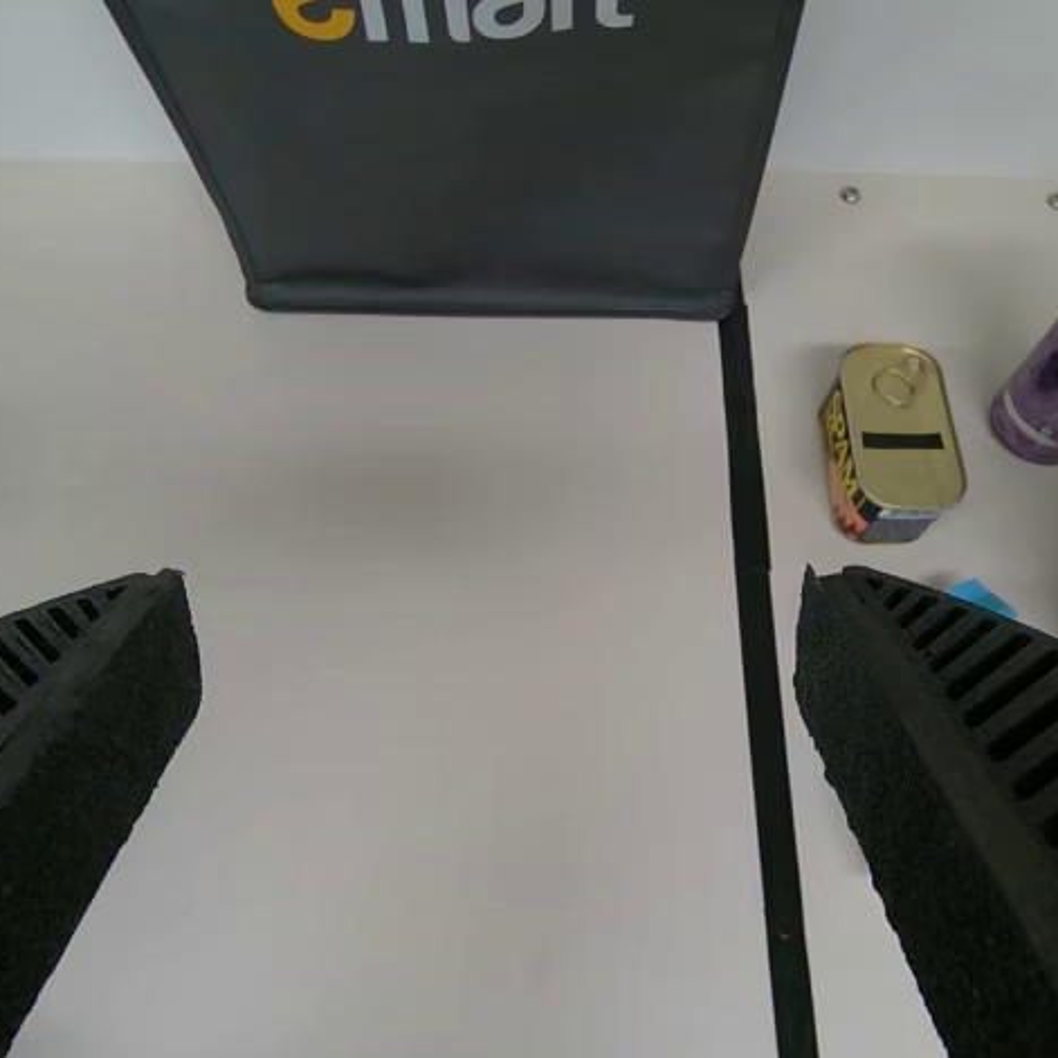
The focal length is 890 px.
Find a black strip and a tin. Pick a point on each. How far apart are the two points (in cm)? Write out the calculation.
Black strip: at (746, 466), depth ≈ 50.2 cm
Tin: at (897, 461), depth ≈ 45.1 cm
Offset across the image ≈ 6.7 cm
Depth offset = 50.2 − 45.1 = 5.1 cm
Straight-line distance = √(offset across the image² + depth offset²) = √(6.7² + 5.1²) = 8.4 cm
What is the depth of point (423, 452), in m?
0.501
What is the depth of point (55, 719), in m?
0.082
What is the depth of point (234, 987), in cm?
38.6
